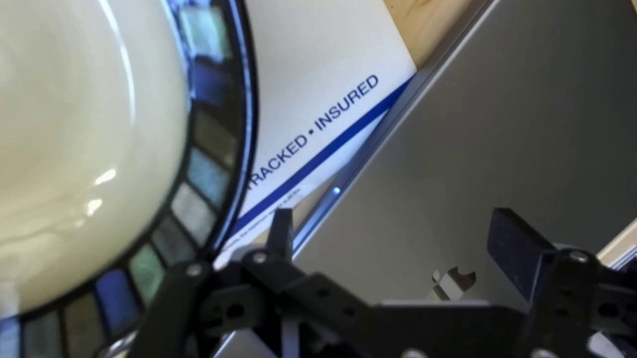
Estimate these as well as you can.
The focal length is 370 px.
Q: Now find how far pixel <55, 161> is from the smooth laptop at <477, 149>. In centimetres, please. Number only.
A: 19.6
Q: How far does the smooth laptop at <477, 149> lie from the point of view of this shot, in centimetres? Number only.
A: 20.2
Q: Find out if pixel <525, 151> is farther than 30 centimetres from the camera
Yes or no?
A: no
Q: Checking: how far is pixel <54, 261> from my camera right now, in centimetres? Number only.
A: 15.1
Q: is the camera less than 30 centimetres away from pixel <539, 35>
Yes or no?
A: yes
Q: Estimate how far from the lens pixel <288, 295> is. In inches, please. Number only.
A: 3.6
